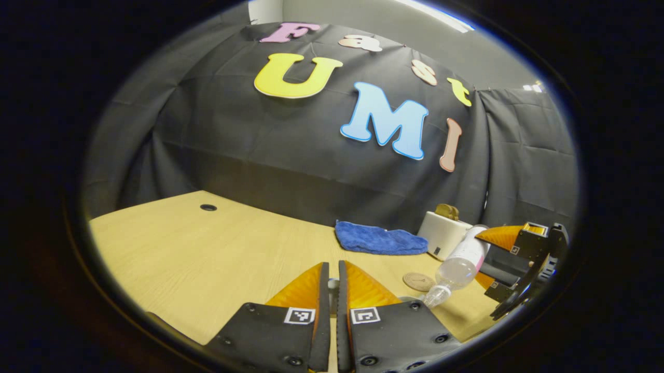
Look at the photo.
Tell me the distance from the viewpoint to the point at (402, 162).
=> approximately 66.6 cm
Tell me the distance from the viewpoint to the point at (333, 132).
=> approximately 61.2 cm
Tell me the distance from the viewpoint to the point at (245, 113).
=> approximately 54.2 cm
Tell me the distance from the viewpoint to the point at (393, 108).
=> approximately 63.3 cm
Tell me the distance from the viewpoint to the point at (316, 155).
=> approximately 61.3 cm
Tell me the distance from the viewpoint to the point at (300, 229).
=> approximately 54.0 cm
